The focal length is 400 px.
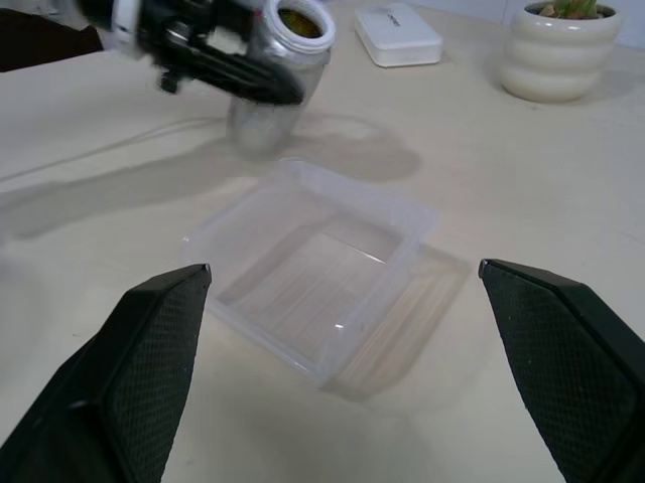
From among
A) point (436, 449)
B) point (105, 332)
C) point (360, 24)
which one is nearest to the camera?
point (105, 332)

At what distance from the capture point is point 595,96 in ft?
1.469

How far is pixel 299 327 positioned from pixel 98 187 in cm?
23.1

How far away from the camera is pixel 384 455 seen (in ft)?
0.572

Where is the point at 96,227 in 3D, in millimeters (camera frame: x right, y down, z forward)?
(-167, -7, 303)

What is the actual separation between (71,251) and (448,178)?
0.296 metres

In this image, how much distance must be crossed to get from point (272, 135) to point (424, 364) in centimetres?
22.1

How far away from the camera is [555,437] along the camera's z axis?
72 mm

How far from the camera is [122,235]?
294 millimetres

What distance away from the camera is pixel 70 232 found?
0.987 feet

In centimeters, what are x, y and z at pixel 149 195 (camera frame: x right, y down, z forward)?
(-13.7, -3.4, 33.0)

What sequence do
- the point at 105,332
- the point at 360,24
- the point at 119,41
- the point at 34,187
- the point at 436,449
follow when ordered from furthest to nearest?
the point at 360,24, the point at 34,187, the point at 119,41, the point at 436,449, the point at 105,332

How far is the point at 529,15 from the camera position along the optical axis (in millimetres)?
415

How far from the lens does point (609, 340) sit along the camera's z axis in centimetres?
6.2

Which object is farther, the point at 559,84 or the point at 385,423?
the point at 559,84

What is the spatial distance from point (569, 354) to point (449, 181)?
27.7cm

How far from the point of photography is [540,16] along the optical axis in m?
0.425

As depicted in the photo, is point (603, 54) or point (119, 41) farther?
point (603, 54)

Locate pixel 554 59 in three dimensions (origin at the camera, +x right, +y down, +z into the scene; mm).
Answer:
(247, -184, 412)

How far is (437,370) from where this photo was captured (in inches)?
8.13

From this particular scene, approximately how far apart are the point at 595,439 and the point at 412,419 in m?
0.136

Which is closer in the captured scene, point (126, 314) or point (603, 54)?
point (126, 314)

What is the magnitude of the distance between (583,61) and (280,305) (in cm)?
40.4
